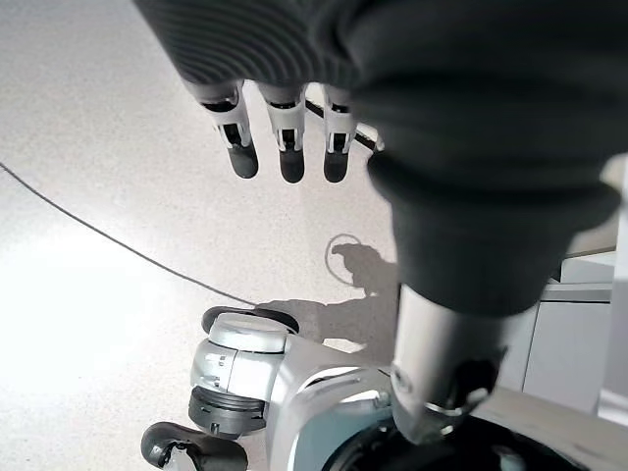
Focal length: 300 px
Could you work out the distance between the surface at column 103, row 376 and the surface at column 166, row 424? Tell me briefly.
Straight line: 5.3 in.
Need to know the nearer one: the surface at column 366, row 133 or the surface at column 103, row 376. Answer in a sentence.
The surface at column 103, row 376 sits closer.
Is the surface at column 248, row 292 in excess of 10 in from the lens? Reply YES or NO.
YES
